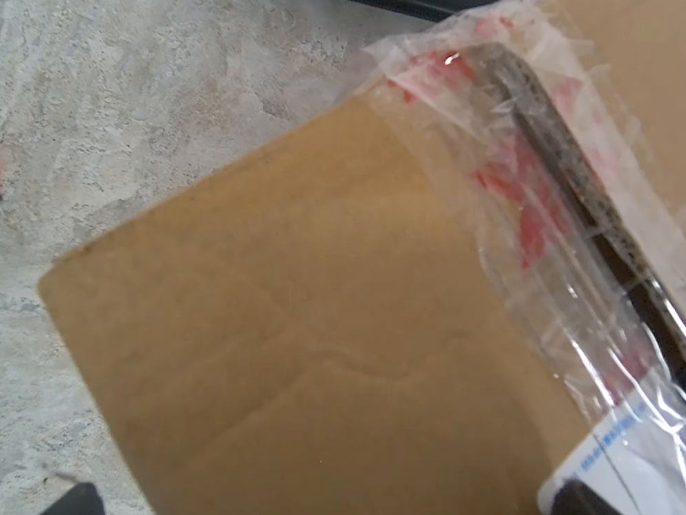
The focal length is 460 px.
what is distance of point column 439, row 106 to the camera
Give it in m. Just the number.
0.106
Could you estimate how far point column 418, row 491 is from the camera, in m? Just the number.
0.086
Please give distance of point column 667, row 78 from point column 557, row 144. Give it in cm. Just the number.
5.8
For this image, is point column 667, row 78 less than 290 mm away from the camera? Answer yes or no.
Yes
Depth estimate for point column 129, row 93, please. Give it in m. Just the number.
0.208
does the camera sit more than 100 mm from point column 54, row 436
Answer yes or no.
Yes
